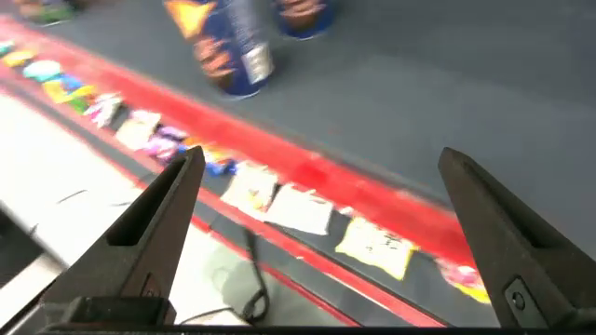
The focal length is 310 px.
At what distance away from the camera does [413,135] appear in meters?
0.258

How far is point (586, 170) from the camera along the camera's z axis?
22.3 cm

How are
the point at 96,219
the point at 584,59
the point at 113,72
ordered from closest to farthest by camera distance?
the point at 584,59, the point at 113,72, the point at 96,219

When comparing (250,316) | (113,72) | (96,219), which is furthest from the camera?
(96,219)

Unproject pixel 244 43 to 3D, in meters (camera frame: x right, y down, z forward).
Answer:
(-0.044, -0.109, 0.262)

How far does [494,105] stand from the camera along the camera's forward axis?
0.264 metres

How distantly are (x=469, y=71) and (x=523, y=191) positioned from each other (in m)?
0.130

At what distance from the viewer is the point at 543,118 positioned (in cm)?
25.1

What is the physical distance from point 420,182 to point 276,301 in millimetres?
974

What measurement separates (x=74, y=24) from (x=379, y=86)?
0.486 metres

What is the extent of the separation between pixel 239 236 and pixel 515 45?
1025mm

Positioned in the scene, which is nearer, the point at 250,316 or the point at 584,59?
the point at 584,59

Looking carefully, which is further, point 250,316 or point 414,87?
point 250,316

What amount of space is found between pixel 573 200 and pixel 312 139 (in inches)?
7.70

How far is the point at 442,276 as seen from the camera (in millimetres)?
587

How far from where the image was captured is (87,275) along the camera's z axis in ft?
0.221

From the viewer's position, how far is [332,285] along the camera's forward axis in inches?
39.16

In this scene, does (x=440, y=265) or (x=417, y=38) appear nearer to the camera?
(x=417, y=38)

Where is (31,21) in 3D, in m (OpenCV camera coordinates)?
(-0.442, -0.248, 0.508)

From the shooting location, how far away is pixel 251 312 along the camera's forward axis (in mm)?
1056

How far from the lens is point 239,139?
1.021ft

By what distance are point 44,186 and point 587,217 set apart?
6.817 feet

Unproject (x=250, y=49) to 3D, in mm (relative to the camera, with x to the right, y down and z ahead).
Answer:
(-40, -107, 271)
